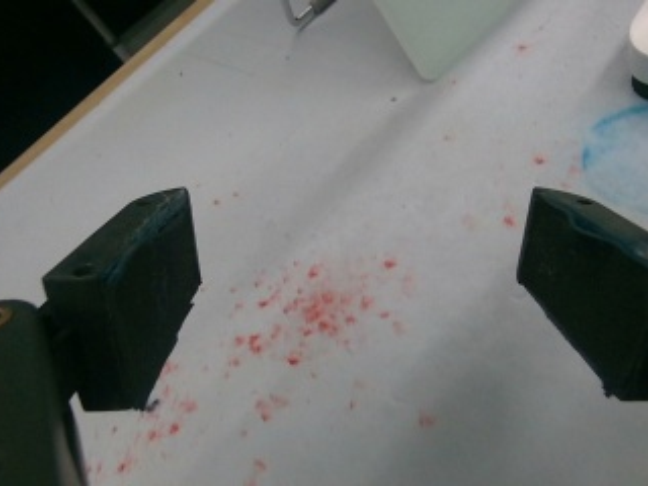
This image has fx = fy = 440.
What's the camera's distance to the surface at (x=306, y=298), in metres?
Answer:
0.175
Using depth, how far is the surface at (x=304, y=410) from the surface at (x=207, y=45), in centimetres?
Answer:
31.4
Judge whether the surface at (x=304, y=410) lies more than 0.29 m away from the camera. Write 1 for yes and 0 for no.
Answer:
0
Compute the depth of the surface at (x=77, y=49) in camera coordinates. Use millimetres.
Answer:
1462
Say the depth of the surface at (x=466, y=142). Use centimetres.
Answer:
18.5
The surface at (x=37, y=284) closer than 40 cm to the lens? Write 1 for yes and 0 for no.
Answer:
1
